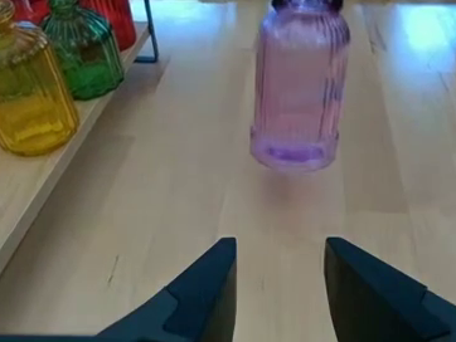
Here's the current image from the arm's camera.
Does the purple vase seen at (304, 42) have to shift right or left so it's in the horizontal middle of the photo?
left
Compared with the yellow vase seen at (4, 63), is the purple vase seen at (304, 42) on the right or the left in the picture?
right
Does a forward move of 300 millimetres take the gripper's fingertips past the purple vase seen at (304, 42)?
yes
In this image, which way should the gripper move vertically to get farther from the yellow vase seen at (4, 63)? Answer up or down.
down
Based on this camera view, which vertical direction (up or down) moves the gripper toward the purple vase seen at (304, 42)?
up
